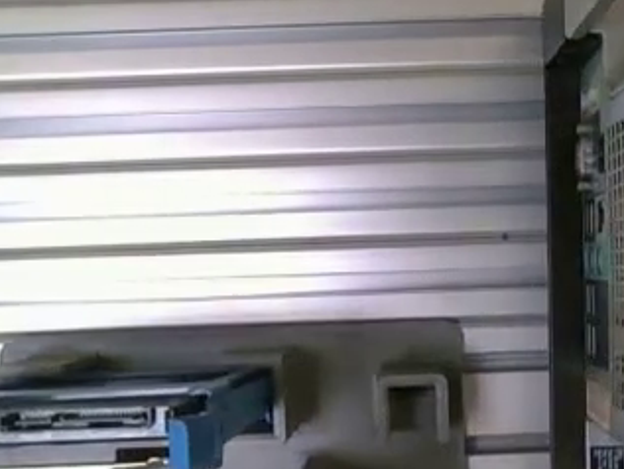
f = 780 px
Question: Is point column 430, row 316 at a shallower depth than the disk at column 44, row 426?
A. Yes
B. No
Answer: B

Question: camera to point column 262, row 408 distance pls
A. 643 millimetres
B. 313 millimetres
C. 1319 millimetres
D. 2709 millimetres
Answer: B

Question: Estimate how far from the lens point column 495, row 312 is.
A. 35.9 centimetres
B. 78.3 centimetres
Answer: A

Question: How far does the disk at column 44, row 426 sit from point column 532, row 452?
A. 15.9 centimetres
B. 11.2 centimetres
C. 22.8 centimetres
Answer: C

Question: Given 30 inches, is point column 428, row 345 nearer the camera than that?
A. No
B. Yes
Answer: B

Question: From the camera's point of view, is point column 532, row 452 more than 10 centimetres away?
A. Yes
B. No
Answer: A

